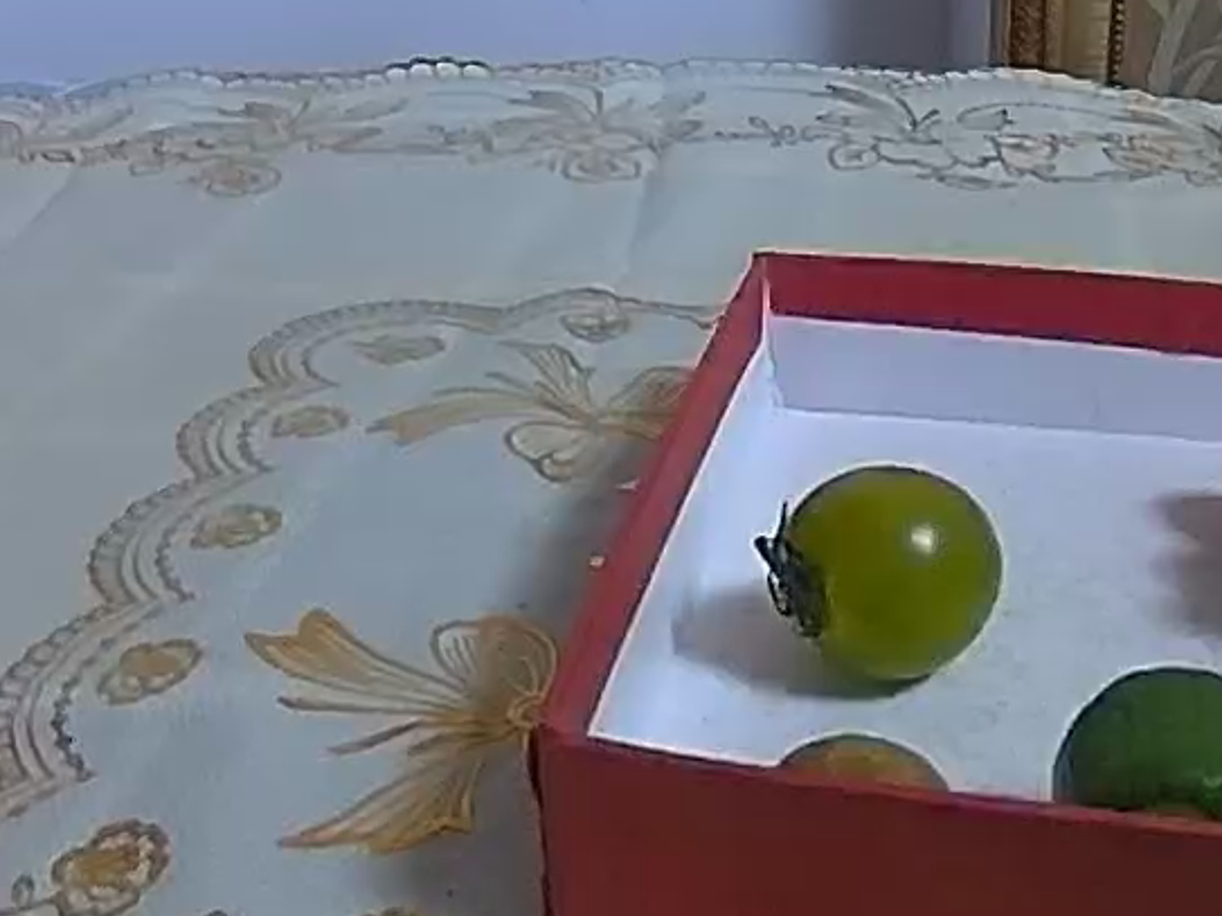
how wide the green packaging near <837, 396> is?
I can't find the green packaging in this picture.

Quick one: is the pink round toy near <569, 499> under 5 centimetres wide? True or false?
The camera can't see the pink round toy from here.

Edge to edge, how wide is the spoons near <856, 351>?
No spoons in view, so I can't say.

